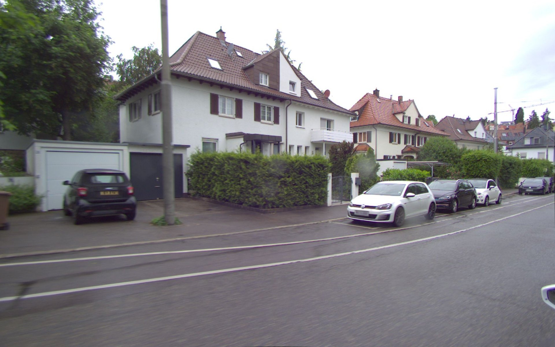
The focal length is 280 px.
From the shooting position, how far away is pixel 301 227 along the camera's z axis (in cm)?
1234

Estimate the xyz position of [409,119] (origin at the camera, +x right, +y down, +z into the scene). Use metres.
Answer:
(18.00, -7.48, 39.54)

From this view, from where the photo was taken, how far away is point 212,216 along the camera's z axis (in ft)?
31.8

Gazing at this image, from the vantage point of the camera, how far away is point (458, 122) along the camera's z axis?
5505 centimetres

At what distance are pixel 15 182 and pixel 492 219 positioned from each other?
672 inches

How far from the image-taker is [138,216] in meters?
9.15

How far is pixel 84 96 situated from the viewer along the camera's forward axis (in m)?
16.0

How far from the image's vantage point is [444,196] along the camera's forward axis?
12940 mm

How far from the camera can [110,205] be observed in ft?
28.3

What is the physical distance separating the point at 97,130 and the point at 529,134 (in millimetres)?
80932

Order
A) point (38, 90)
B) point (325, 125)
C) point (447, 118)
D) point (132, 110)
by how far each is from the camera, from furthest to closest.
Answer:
point (447, 118) → point (325, 125) → point (132, 110) → point (38, 90)

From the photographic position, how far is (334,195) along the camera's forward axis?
52.7 feet

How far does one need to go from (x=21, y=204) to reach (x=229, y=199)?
7.39 meters

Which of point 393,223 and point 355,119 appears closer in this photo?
point 393,223

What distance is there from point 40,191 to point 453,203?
16.9m

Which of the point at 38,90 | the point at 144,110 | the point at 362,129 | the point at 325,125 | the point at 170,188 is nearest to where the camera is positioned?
the point at 170,188

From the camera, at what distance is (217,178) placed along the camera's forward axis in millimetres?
13180

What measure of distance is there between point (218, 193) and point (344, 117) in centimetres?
1959

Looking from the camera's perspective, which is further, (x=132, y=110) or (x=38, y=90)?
(x=132, y=110)

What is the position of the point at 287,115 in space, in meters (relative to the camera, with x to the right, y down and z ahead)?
(0.66, -4.71, 23.29)

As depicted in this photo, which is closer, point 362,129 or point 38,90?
point 38,90

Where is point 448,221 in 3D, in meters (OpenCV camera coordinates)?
(5.73, 1.50, 9.68)

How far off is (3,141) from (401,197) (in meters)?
23.3
